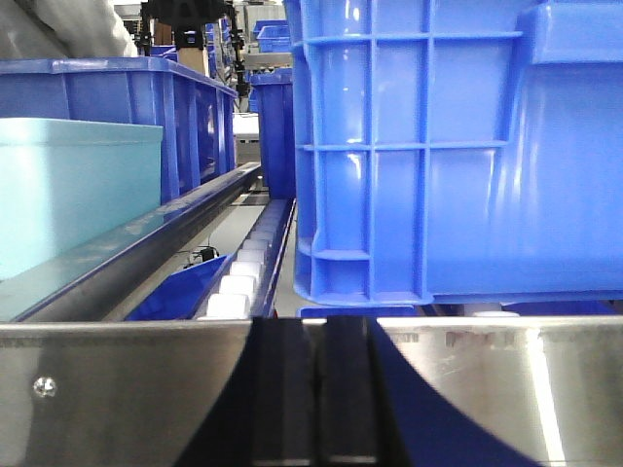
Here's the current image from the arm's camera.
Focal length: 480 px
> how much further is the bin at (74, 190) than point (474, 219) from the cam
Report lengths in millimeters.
Around 88 millimetres
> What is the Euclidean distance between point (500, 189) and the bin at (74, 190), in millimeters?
Around 275 millimetres
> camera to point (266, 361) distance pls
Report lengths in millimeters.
Around 92 millimetres
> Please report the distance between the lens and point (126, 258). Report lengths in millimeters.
Around 344 millimetres
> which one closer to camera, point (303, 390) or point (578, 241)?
Point (303, 390)
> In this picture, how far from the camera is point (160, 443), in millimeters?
Around 193 millimetres
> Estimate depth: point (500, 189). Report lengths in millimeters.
Around 243 millimetres
